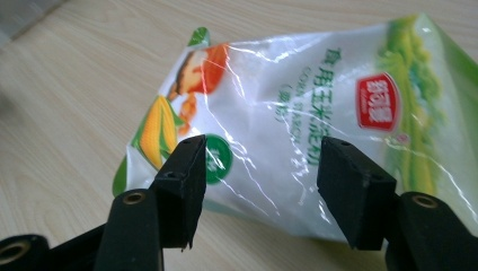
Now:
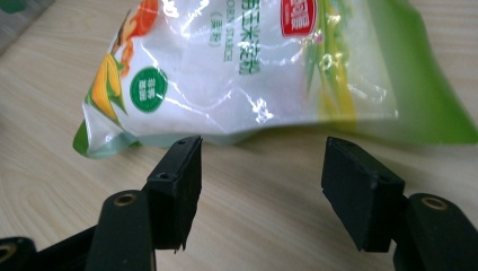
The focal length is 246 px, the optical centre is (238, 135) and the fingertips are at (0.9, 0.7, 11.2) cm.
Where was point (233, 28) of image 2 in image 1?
[302, 103]
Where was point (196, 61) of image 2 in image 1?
[263, 136]
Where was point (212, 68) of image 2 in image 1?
[279, 148]
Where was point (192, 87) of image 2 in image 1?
[258, 168]
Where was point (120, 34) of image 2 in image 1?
[179, 79]
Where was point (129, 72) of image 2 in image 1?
[188, 132]
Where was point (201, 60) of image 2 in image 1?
[267, 135]
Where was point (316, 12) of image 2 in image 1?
[399, 109]
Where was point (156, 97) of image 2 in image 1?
[218, 170]
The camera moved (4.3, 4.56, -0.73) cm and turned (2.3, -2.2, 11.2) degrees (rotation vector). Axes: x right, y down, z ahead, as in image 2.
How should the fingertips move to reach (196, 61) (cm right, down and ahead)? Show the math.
In image 1: (263, 136)
Lens distortion: small
With the camera's turn undone = (263, 136) rotated by (-2.3, 2.2, -11.2) degrees = (273, 140)
Shift in y = 140 − 61 = 79 px
Pixels from centre = 140 − 135 = 5 px
Depth = (focal length × move down − pixels from centre × move ahead) / shift = (246 × 4.56 − 5 × (-0.73)) / 79 = (1121.76 − (-3.65)) / 79 = 1125.41 / 79 = 14.2 cm
Right of the camera = (x − centre x) × depth / focal length = (196 − 238) × 14.2 / 246 = -2.4 cm
Down from the camera = (y − centre y) × depth / focal length = (61 − 135) × 14.2 / 246 = -4.3 cm
From the fingertips = (right, down, depth) − fingertips = (-2.4, -4.3, 14.2) − (0.9, 0.7, 11.2) = (-3.3, -5.0, 3.0) cm
If I closed now, would that point be between the fingertips? no
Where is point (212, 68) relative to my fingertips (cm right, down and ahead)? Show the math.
In image 1: (279, 148)
Lens distortion: small
With the camera's turn undone = (279, 148) rotated by (-2.3, 2.2, -11.2) degrees = (292, 149)
Shift in y = 149 − 68 = 81 px
Pixels from centre = 149 − 135 = 14 px
Depth = (focal length × move down − pixels from centre × move ahead) / shift = (246 × 4.56 − 14 × (-0.73)) / 81 = (1121.76 − (-10.22)) / 81 = 1131.98 / 81 = 14.0 cm
Right of the camera = (x − centre x) × depth / focal length = (212 − 238) × 14.0 / 246 = -1.5 cm
Down from the camera = (y − centre y) × depth / focal length = (68 − 135) × 14.0 / 246 = -3.8 cm
From the fingertips = (right, down, depth) − fingertips = (-1.5, -3.8, 14.0) − (0.9, 0.7, 11.2) = (-2.4, -4.5, 2.8) cm
If I closed now, would that point be between the fingertips? no
